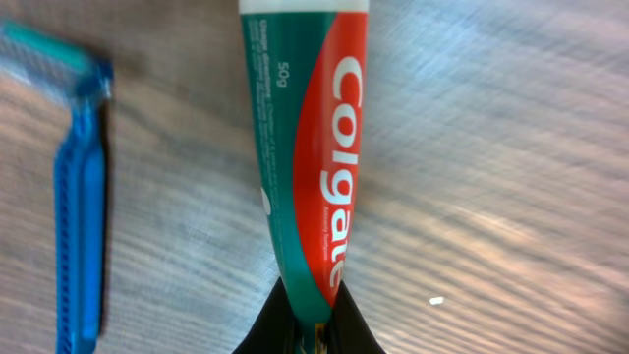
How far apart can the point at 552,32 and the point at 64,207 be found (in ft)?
0.52

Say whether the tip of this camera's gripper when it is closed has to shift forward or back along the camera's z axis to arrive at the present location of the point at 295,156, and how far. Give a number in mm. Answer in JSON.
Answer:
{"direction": "back", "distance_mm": 38}

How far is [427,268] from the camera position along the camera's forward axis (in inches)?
4.65

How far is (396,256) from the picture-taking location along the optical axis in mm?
116

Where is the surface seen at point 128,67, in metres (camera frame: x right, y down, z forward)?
(-0.055, -0.032, 0.092)

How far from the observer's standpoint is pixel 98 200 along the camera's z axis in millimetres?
103

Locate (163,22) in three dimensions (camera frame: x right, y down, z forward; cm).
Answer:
(-4.2, -4.4, 8.8)

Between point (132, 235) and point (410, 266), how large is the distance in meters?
0.10

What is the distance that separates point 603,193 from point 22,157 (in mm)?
193

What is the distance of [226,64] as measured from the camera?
3.64 inches

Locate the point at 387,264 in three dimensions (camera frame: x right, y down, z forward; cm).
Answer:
(2.7, 3.2, 11.7)

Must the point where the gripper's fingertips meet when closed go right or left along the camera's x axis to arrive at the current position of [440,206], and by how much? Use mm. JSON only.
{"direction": "right", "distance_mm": 44}

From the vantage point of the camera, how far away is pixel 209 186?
0.11 m

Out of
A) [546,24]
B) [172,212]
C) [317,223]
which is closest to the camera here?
[317,223]

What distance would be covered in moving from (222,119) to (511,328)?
0.453 feet

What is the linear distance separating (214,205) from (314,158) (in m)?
0.06

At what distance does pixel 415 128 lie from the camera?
0.10m

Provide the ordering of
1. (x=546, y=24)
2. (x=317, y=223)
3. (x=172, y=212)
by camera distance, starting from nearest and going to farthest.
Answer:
1. (x=317, y=223)
2. (x=546, y=24)
3. (x=172, y=212)

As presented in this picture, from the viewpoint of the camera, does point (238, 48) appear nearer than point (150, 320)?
Yes

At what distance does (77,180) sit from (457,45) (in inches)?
4.82

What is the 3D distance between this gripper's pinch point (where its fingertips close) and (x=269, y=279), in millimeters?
30

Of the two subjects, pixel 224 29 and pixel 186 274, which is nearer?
pixel 224 29

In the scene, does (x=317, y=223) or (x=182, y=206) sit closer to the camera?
(x=317, y=223)

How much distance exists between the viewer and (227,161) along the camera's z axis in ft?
0.34

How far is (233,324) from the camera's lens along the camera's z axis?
0.418 feet

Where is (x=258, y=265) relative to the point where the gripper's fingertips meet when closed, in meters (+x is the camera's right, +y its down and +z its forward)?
(-0.020, -0.002, 0.022)

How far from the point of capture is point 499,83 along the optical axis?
9.4 cm
